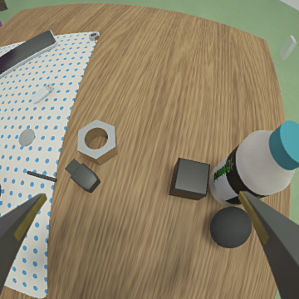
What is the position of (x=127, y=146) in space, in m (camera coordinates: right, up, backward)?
(-0.024, 0.003, -0.202)

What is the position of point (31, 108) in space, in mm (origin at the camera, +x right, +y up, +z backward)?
(-160, 55, -217)

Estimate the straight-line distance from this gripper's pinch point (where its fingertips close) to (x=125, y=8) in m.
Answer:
0.427

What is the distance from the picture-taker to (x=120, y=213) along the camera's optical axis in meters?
0.174

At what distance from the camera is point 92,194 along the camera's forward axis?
0.180 m

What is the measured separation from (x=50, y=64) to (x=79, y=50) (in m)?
0.053

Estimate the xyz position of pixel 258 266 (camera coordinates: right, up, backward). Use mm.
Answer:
(116, -126, -151)

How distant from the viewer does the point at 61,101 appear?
0.223 m

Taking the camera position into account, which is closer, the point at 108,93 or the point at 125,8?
the point at 108,93

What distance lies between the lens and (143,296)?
0.141 meters

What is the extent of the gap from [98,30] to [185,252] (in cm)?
36.8

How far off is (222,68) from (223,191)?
20.1 centimetres

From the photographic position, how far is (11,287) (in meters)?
0.127

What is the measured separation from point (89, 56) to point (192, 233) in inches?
10.97

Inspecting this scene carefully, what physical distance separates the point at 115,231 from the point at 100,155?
0.243ft

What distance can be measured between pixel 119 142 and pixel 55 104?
0.104 metres

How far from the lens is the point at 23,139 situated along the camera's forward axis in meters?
0.196

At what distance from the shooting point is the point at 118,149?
201 millimetres

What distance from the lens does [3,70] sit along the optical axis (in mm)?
240

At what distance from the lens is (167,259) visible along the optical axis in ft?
0.515

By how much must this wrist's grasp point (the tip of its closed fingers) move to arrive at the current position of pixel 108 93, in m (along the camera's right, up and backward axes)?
(-0.047, 0.096, -0.142)
